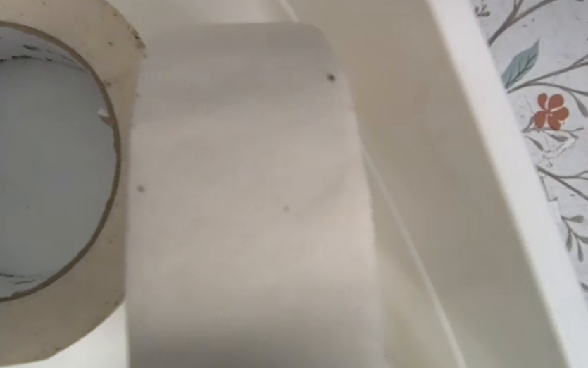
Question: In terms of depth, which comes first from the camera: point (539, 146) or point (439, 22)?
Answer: point (439, 22)

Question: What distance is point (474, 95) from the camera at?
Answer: approx. 10.7 cm

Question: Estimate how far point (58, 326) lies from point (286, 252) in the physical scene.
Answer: approx. 10.4 cm

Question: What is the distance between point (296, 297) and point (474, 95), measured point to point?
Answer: approx. 6.5 cm

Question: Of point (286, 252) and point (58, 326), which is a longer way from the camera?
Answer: point (58, 326)

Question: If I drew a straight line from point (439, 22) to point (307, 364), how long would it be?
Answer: approx. 7.6 cm

